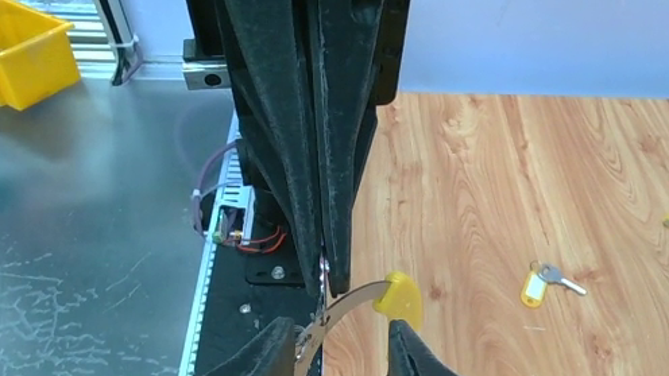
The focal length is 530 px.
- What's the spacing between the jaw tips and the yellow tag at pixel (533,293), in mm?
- 444 mm
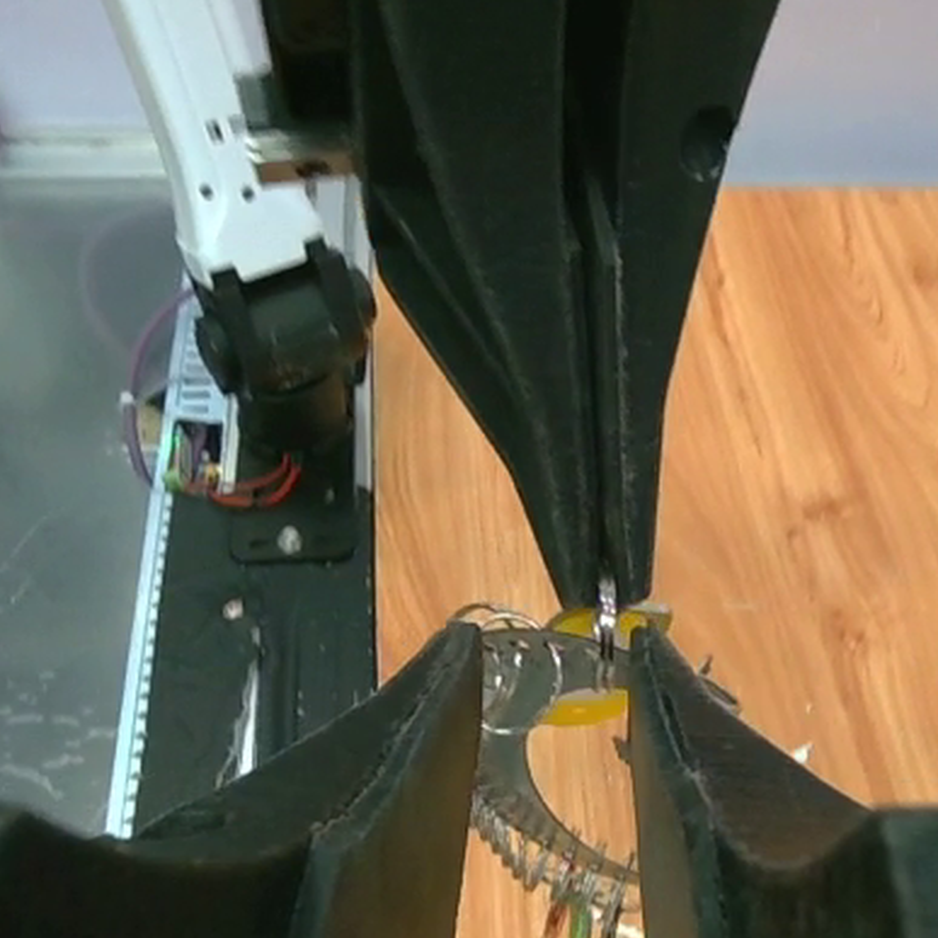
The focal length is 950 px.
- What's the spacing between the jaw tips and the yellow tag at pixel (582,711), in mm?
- 29 mm
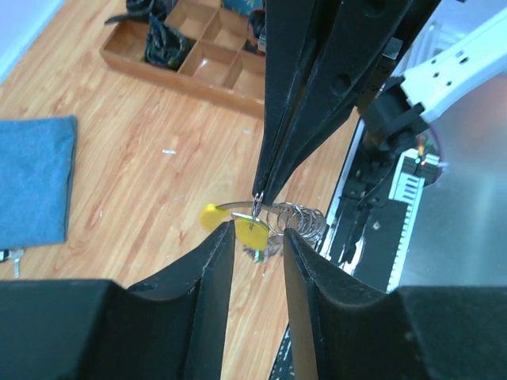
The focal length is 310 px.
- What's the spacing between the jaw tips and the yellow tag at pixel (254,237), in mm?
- 49 mm
